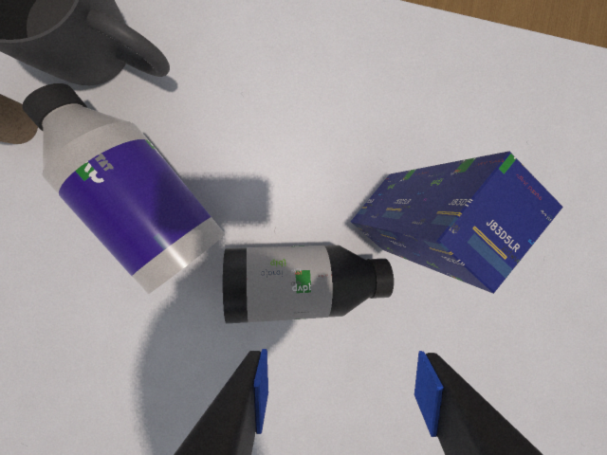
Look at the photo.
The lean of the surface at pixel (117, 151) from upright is 56°.
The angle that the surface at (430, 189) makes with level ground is 90°.
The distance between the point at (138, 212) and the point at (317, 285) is 11.7 centimetres.
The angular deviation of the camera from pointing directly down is 10°.
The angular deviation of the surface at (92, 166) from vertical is 84°.
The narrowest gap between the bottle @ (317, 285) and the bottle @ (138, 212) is 0.8 centimetres.
